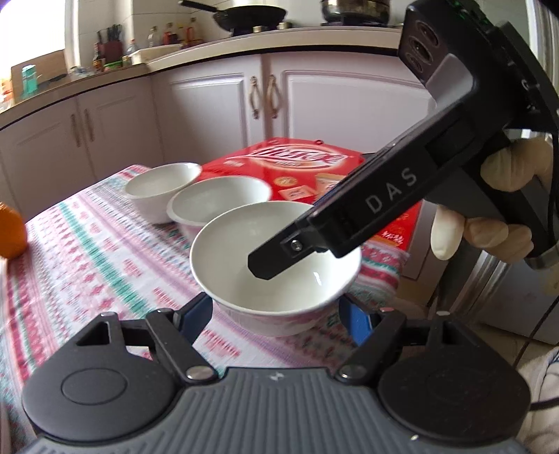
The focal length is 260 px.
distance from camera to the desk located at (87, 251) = 28 centimetres
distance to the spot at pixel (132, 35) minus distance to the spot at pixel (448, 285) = 25 centimetres
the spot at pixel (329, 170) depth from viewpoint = 49 centimetres
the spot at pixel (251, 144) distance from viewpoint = 86 centimetres
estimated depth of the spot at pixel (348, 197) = 9 centimetres
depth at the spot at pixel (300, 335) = 19 centimetres
